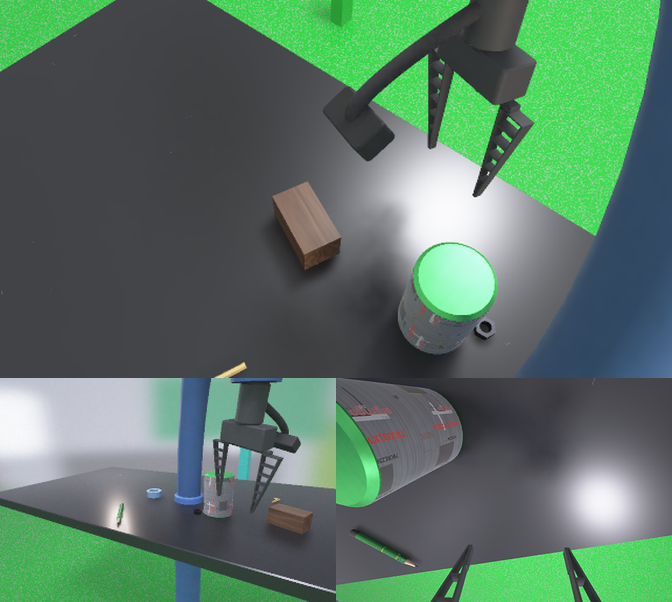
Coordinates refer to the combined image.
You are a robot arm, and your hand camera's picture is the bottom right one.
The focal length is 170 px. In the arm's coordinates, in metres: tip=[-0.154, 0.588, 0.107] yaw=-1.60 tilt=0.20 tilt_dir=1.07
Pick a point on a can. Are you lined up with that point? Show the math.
Can: pixel (389, 438)
Going straight down, the gripper lands at: (530, 504)
Error right in the picture ≈ -0.076 m
Error up in the picture ≈ 0.088 m
Picture right, in the arm's axes = (cos(yaw), sin(yaw)) = (cos(-1.60), sin(-1.60)) = (-0.029, -1.000)
Picture up, in the arm's axes = (-sin(yaw), cos(yaw)) = (1.000, -0.029)
Move = error right · picture right + error up · picture up = -0.076 · (-0.029, -1.000) + 0.088 · (1.000, -0.029) = (0.090, 0.073) m
Goal = tip + move = (-0.154, 0.588) + (0.090, 0.073) = (-0.064, 0.661) m
Length of the move = √(0.090² + 0.073²) = 0.116 m
Lined up (within 0.02 m)? 0.116 ≥ 0.02, so no
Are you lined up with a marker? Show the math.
Marker: pixel (381, 547)
Going straight down, the gripper lands at: (530, 504)
Error right in the picture ≈ -0.265 m
Error up in the picture ≈ -0.123 m
Picture right, in the arm's axes = (cos(yaw), sin(yaw)) = (cos(-1.60), sin(-1.60)) = (-0.029, -1.000)
Picture up, in the arm's axes = (-sin(yaw), cos(yaw)) = (1.000, -0.029)
Move = error right · picture right + error up · picture up = -0.265 · (-0.029, -1.000) + (-0.123) · (1.000, -0.029) = (-0.115, 0.269) m
Goal = tip + move = (-0.154, 0.588) + (-0.115, 0.269) = (-0.269, 0.857) m
Length of the move = √((-0.115)² + 0.269²) = 0.293 m
Lined up (within 0.02 m)? 0.293 ≥ 0.02, so no
